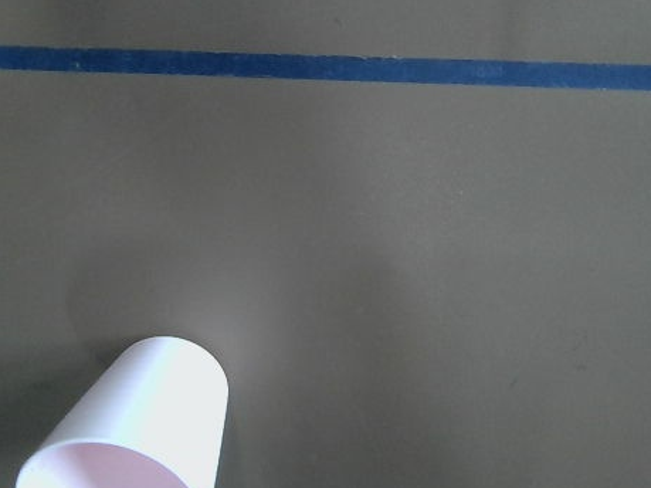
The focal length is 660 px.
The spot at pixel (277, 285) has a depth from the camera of 12.1 inches.
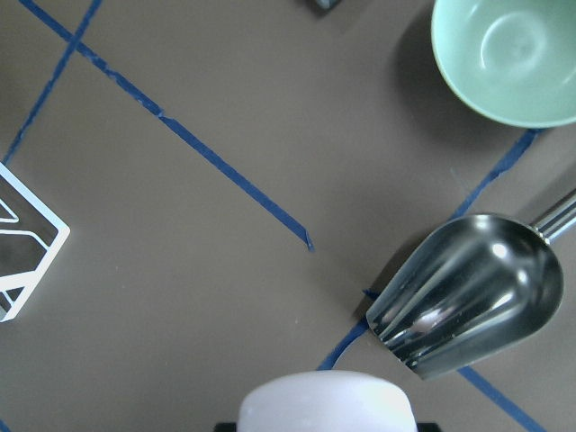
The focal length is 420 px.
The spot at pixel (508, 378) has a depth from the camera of 13.1 inches.
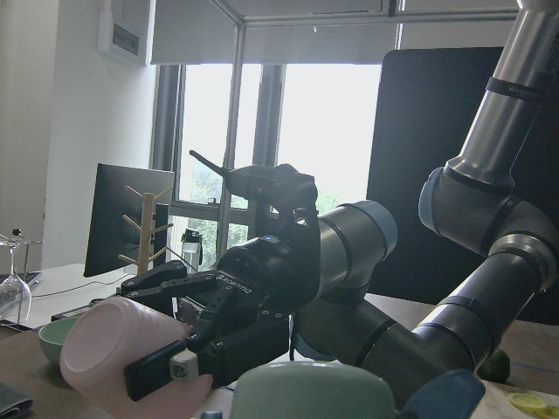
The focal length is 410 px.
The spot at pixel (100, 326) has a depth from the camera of 10.4 inches.
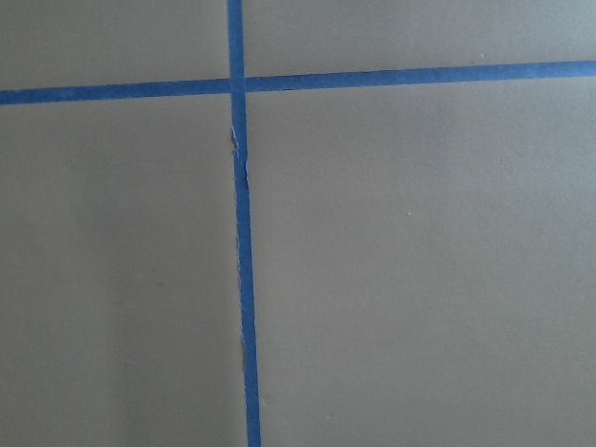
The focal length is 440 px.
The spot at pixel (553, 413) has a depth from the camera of 12.9 inches.
